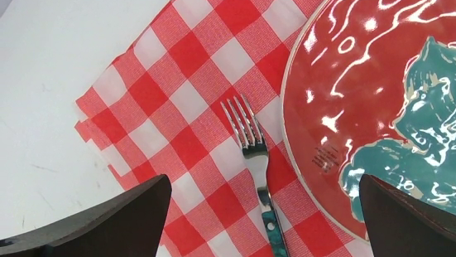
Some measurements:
The approach-axis offset between the TCP and the fork at x=262, y=191 is 6.3 cm.
